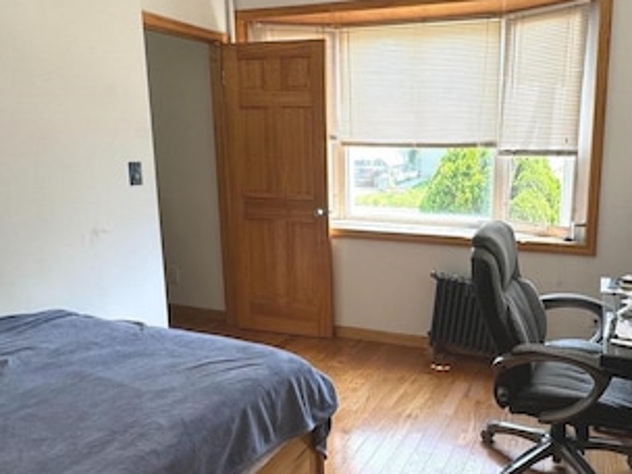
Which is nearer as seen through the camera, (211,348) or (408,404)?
(211,348)

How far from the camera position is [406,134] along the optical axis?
3.40 m

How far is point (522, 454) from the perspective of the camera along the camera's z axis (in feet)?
6.96

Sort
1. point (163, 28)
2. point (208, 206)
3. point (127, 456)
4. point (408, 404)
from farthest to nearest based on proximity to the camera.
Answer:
point (208, 206)
point (163, 28)
point (408, 404)
point (127, 456)

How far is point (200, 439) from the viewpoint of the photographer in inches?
59.4

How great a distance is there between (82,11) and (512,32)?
2.27 metres

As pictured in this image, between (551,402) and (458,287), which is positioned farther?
(458,287)

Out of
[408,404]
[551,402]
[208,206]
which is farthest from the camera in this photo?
[208,206]

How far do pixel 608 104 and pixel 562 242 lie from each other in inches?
32.2

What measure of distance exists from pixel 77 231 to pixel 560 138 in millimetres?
2605

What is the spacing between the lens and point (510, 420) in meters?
2.48

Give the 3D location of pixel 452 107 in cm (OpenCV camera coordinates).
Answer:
(90, -82, 320)

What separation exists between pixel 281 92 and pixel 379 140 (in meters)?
0.70

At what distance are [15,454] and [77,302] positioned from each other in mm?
1433

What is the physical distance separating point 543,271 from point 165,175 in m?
2.87

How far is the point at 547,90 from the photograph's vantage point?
2.86 m

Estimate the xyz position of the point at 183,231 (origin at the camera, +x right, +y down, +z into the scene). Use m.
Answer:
(-0.93, -0.04, 4.27)

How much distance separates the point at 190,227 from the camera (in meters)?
4.22

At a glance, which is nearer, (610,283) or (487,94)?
(610,283)

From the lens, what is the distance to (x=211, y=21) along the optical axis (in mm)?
3557

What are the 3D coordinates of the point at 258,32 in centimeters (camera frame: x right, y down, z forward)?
(-34, -142, 376)

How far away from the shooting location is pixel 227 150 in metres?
3.80

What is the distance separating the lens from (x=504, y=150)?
3053mm
